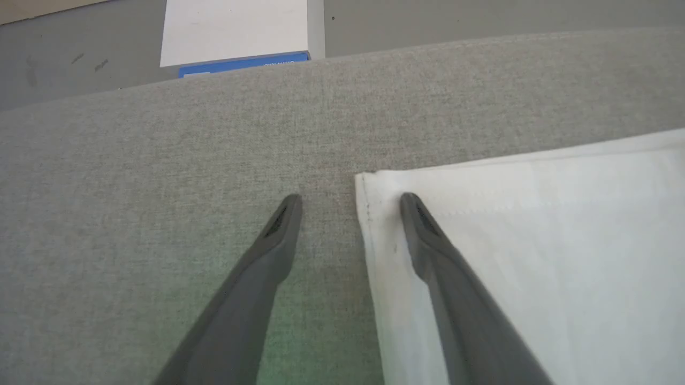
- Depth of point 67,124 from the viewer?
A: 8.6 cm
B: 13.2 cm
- B
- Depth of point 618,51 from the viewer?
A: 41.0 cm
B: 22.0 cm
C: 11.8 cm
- C
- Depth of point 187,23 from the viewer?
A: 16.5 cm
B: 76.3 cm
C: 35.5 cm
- C
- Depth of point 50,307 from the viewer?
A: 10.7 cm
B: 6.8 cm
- A
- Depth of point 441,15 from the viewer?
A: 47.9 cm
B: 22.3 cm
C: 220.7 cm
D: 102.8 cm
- A
